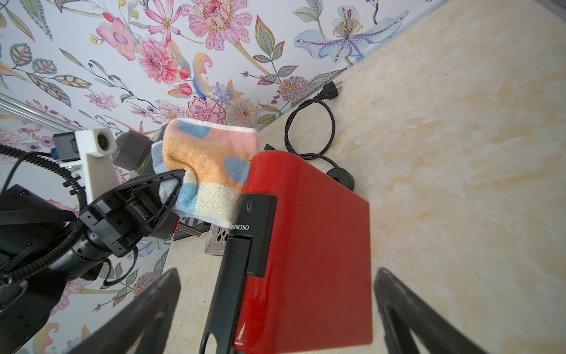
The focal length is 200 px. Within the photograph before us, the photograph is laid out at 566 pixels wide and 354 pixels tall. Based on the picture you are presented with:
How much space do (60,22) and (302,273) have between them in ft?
2.38

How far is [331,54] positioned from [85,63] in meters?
0.67

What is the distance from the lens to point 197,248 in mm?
669

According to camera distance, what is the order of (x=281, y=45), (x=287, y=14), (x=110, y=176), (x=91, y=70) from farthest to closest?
(x=91, y=70) > (x=281, y=45) > (x=287, y=14) > (x=110, y=176)

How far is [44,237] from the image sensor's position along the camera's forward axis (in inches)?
8.68

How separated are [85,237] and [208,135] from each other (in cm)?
17.7

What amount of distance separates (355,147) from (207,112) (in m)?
0.50

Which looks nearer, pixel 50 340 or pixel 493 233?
pixel 493 233

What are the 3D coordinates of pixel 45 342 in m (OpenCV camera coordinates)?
(-0.675, 0.474, 0.579)

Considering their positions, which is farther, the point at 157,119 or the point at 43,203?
the point at 157,119

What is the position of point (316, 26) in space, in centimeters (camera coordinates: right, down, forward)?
(9.2, -30.5, 45.2)

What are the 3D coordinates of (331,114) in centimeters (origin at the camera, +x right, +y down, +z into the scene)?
(12.5, -11.8, 44.8)

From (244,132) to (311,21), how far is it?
33.1cm

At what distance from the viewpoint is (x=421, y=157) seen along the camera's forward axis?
11.82 inches

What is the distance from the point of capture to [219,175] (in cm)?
25.2

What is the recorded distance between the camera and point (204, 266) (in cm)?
60.0

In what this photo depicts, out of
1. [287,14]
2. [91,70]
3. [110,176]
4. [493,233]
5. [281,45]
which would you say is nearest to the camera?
[493,233]

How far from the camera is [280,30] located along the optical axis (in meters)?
0.46

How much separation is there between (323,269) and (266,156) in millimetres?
137

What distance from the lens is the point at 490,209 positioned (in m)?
0.23

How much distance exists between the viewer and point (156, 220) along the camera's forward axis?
0.823 ft

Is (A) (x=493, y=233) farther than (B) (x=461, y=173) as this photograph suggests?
No

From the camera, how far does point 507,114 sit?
0.25 metres
